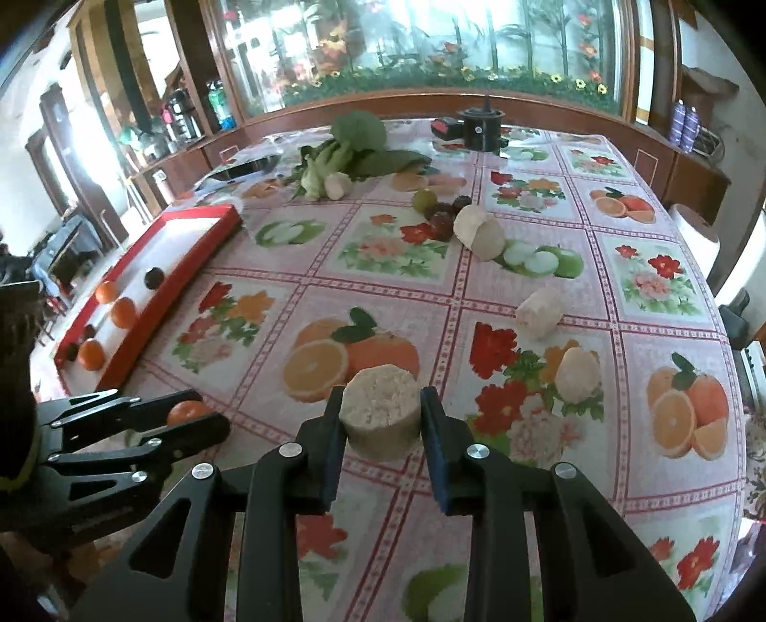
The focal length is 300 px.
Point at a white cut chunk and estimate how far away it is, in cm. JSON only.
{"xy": [378, 415], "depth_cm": 9.6}
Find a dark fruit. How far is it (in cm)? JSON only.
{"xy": [152, 279], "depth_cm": 26.6}
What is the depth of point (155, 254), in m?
0.334
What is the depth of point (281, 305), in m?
0.224
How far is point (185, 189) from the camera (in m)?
1.331
